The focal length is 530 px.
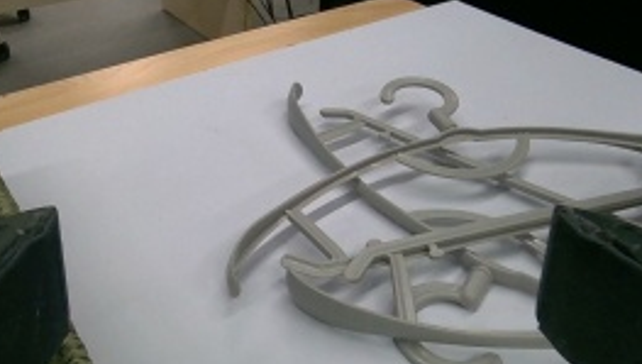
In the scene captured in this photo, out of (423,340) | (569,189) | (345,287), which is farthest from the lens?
(569,189)

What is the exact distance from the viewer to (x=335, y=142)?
445 millimetres

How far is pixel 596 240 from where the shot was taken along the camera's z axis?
8.6 centimetres

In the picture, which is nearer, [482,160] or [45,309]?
[45,309]

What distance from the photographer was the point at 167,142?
417 mm

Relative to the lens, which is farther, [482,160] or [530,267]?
[482,160]

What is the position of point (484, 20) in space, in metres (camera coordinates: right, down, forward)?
(0.198, -0.199, 0.692)

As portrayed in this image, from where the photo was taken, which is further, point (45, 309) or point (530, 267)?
point (530, 267)

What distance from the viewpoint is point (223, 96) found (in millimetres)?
483

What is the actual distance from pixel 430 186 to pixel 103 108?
0.921 feet

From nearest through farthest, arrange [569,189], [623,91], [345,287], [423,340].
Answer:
[423,340] < [345,287] < [569,189] < [623,91]

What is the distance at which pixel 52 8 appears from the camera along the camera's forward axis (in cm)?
203.6

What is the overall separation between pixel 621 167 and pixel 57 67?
1689 millimetres

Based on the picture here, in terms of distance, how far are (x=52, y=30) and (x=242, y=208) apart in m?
1.884

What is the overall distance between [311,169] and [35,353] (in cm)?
34.1

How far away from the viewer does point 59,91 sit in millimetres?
483

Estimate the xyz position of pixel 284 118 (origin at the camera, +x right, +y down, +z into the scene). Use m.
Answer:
(-0.033, -0.055, 0.465)

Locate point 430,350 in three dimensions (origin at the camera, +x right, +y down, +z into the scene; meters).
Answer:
(0.059, 0.092, 0.297)

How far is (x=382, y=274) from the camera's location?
33.7 cm

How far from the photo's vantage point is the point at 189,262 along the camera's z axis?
1.058 ft

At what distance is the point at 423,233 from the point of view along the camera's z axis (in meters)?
0.361

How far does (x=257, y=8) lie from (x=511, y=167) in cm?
157.6

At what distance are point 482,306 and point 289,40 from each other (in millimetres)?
406
